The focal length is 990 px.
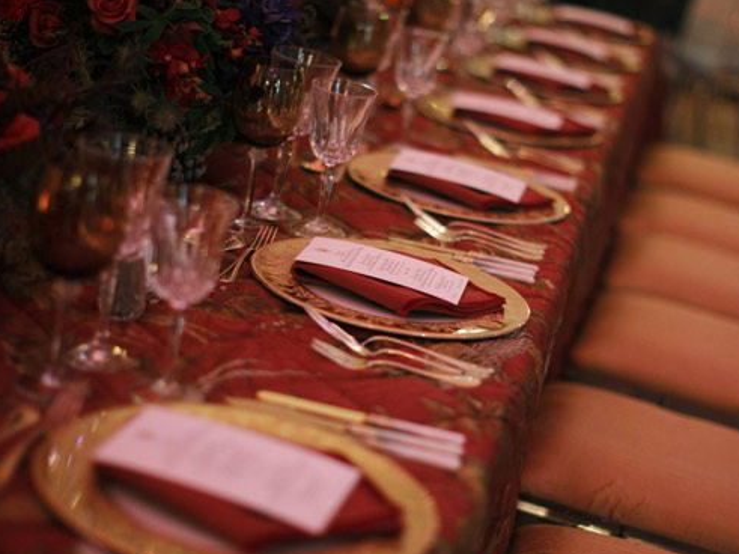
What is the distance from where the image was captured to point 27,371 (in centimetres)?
89

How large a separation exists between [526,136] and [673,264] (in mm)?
585

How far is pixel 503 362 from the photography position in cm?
110

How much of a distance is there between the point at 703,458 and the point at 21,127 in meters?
1.18

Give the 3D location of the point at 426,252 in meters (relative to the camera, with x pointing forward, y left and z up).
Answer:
(1.36, -0.08, 0.03)

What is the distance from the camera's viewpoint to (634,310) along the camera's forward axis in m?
2.10

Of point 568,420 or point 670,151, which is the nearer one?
point 568,420

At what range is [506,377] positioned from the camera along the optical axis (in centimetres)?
107

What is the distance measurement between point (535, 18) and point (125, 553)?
343cm

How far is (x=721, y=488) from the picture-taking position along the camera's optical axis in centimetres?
152

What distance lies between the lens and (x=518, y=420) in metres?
1.03

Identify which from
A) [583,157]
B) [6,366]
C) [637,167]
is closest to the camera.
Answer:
[6,366]

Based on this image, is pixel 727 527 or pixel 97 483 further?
pixel 727 527

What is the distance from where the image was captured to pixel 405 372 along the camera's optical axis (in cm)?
103

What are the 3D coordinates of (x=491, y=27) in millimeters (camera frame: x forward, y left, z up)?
(3006, -372, 761)

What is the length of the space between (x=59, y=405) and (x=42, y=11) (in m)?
0.56

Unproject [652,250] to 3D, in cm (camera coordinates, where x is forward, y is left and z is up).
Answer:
(250, -72, 7)

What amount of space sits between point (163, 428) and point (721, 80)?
19.0ft

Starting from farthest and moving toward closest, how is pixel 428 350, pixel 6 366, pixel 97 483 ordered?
pixel 428 350
pixel 6 366
pixel 97 483

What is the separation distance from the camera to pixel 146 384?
0.91 metres

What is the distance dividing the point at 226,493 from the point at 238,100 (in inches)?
27.2

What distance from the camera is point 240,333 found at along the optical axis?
1.06 metres

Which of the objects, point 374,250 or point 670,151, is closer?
point 374,250
